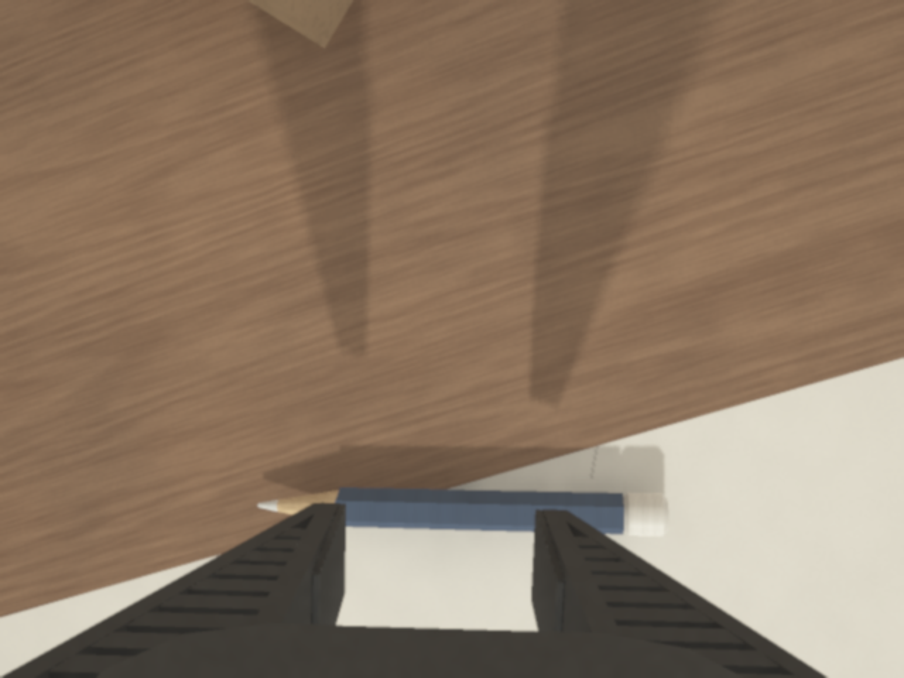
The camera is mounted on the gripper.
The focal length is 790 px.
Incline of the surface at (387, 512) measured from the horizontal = 0 deg
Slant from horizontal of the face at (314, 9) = 90 deg
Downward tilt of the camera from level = 81 deg
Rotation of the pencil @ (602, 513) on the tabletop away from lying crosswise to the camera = 1 deg
